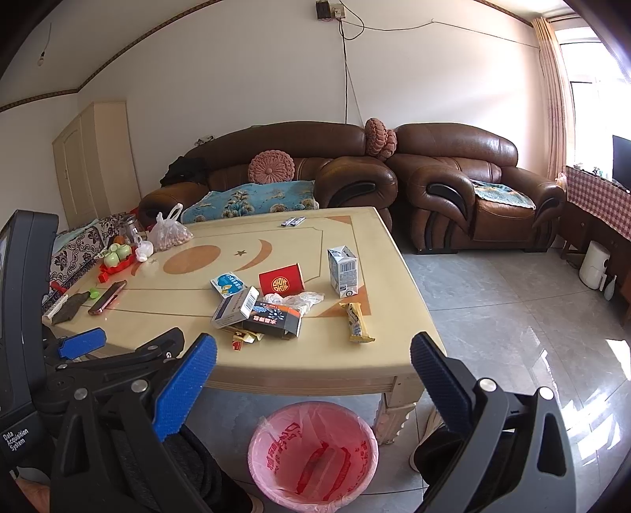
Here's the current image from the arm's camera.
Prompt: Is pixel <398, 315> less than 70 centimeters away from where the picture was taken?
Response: yep

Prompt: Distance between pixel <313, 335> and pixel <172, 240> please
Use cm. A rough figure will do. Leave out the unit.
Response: 73

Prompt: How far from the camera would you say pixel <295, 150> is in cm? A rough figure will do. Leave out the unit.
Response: 178

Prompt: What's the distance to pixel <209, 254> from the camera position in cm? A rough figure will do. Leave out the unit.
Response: 73

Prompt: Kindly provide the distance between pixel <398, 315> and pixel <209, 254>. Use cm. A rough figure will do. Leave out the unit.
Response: 60

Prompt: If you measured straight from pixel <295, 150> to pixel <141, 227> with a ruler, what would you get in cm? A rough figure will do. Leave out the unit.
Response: 133

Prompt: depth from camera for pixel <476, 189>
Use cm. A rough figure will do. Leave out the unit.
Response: 131

